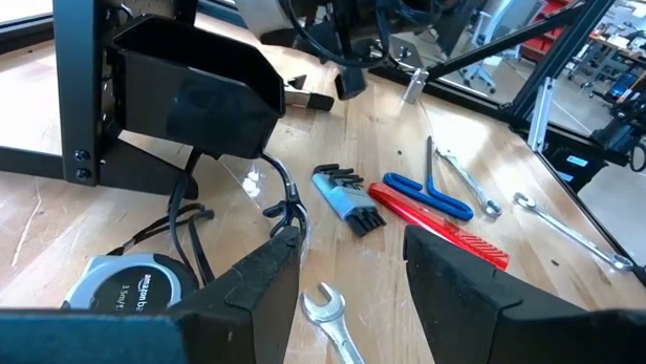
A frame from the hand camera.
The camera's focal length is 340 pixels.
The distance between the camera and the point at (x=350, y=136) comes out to 43.5cm.
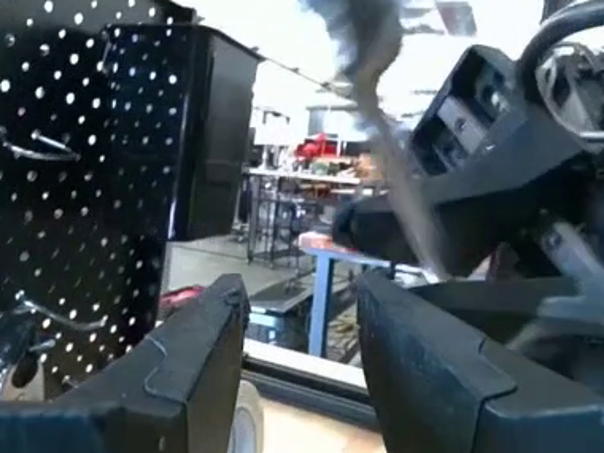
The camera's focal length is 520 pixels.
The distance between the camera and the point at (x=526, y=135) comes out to 16.2cm.
